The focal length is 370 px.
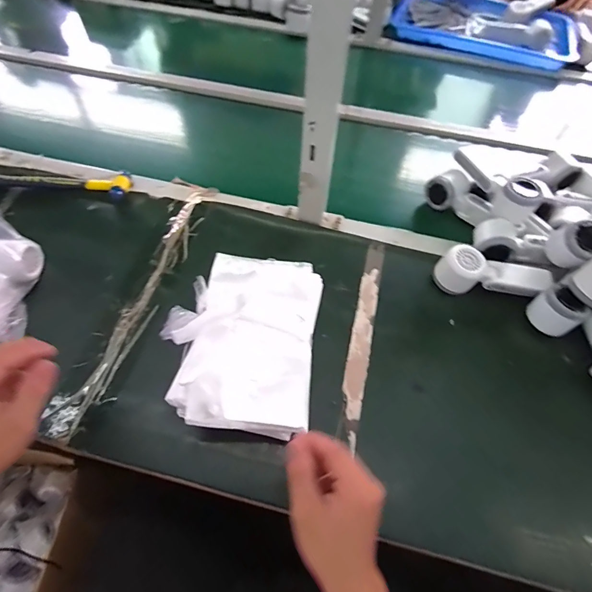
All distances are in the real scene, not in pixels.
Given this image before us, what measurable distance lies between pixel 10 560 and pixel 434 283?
38.53 inches

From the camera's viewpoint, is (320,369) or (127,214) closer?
(320,369)

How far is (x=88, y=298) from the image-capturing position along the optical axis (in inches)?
20.98

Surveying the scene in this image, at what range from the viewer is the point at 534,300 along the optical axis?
531 millimetres

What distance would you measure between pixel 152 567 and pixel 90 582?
99 millimetres

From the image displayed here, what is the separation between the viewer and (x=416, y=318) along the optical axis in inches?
21.36

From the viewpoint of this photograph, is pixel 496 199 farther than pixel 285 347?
Yes

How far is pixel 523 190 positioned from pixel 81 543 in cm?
91.6

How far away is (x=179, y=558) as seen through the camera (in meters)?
0.63

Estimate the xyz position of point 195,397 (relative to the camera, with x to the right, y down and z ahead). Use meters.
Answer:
(-0.110, 0.111, 0.408)

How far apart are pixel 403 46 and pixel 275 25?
1.170ft

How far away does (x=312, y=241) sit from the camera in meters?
0.59

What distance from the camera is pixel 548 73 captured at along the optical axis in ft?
3.16

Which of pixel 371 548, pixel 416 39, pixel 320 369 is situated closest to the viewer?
pixel 371 548

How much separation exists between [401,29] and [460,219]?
2.227 ft

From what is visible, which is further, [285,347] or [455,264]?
[455,264]

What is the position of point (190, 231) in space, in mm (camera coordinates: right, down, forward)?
(-168, -102, 593)

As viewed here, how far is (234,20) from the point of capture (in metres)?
1.06

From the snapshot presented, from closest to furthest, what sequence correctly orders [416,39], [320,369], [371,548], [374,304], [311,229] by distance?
[371,548]
[320,369]
[374,304]
[311,229]
[416,39]

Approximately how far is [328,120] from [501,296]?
1.143 ft

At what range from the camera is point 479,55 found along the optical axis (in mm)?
970

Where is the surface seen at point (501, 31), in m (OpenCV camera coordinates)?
(0.557, -0.717, 1.015)

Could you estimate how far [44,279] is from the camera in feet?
1.80
